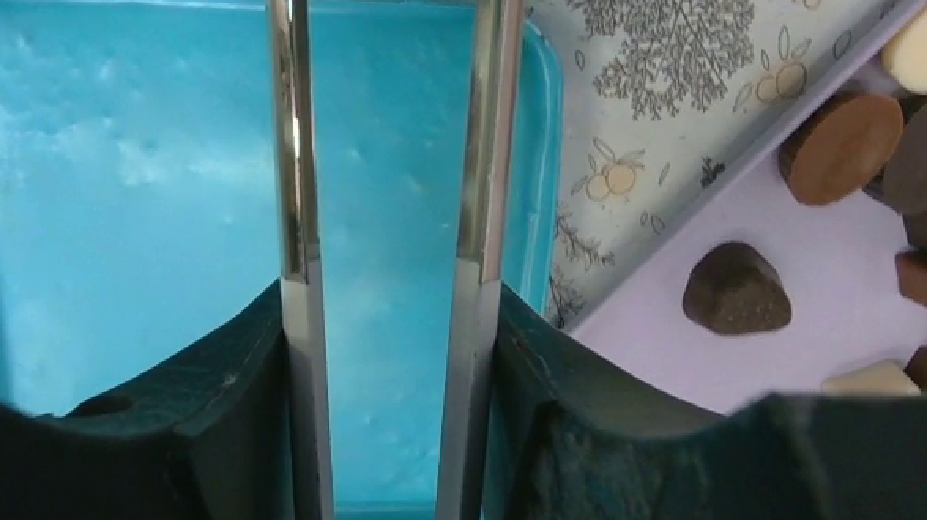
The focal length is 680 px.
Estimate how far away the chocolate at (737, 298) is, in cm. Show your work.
Real span ≈ 2.9 cm
Endpoints: (737, 243), (737, 334)
Span in pixels = 334 - 243 = 91 px
Distance from the camera = focal length × real span / span in pixels = 680 × 2.9 / 91 = 21.7 cm
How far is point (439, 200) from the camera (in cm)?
21.5
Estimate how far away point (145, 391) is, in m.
0.079
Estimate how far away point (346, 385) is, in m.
0.234
